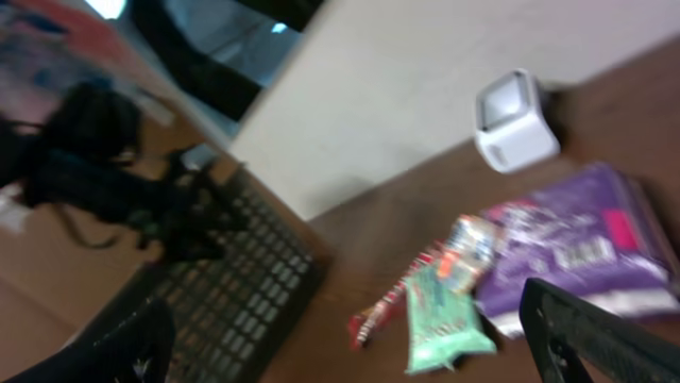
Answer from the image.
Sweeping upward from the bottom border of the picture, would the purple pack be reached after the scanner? no
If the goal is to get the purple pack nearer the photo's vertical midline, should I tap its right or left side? right
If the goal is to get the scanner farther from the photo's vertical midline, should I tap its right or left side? left
